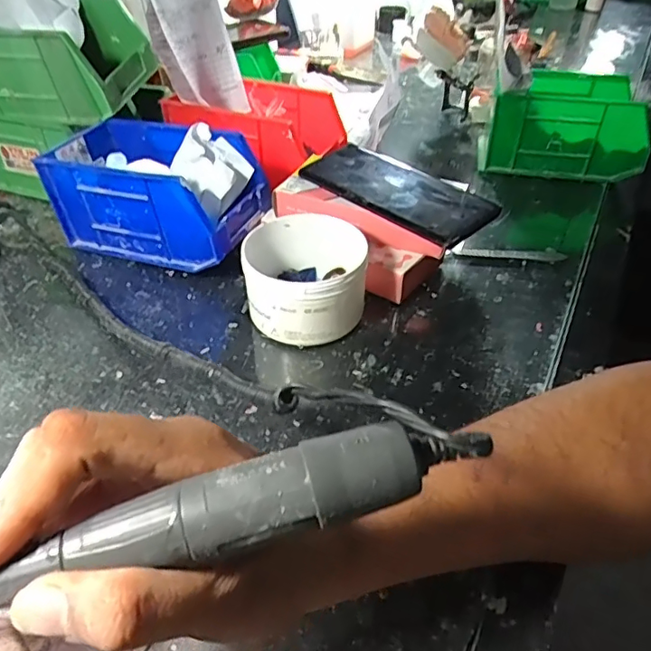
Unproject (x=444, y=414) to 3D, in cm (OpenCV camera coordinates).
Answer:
(7.8, 5.8, 36.0)

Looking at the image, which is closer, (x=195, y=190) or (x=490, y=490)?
(x=490, y=490)

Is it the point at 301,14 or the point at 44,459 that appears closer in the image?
the point at 44,459

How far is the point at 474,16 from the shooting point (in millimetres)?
1170

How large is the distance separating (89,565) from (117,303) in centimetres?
32.3

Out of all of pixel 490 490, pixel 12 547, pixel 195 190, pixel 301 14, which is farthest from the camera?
pixel 301 14

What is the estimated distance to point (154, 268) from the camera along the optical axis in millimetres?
483

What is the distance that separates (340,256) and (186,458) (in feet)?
0.948

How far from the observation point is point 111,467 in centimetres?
16.8

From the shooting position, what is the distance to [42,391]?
0.379m

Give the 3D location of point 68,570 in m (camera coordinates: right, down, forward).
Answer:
(-0.074, 0.071, 0.158)

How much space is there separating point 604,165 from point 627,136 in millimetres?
35

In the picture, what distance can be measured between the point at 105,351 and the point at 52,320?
0.215 feet

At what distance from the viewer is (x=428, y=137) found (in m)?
0.714

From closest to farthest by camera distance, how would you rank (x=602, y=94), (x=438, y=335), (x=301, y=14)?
(x=438, y=335) < (x=602, y=94) < (x=301, y=14)

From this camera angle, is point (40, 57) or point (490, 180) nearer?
point (40, 57)

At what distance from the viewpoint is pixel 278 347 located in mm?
414

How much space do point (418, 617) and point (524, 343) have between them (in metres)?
0.219

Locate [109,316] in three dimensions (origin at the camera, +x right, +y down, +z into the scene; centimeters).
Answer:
(-16.3, -0.6, 41.4)

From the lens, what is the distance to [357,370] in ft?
1.292

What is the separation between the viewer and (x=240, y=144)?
47.2cm

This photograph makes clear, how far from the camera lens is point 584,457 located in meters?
0.258

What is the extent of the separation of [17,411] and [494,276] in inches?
15.01
